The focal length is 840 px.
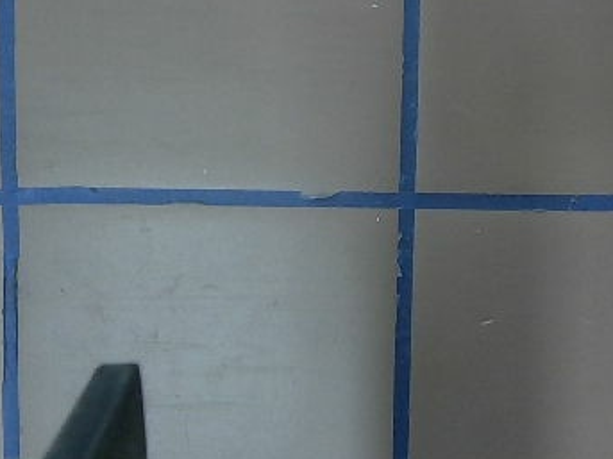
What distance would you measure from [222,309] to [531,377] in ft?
0.633

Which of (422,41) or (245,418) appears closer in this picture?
(422,41)

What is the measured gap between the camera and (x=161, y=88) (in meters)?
0.497

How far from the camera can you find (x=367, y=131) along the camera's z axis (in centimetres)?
49.6

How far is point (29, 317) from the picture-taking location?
519 mm

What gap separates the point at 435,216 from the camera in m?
0.502

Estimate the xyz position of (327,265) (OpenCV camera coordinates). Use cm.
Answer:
(1.3, 2.1, 50.8)

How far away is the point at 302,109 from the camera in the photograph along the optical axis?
496 millimetres

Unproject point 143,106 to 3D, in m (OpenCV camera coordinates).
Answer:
(-0.097, -0.074, 0.499)

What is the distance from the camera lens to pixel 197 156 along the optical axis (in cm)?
50.2

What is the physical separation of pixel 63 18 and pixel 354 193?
202mm

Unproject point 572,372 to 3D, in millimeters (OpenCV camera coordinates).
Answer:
(162, 87, 511)

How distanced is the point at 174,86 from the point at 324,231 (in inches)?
4.91

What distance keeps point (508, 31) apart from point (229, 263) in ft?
0.712

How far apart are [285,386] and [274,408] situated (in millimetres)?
15

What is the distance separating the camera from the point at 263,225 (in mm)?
506

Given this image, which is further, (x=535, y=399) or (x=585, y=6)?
(x=535, y=399)

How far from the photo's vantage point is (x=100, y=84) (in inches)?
19.62

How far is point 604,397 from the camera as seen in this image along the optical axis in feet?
1.682

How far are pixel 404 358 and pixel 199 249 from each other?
0.141 metres
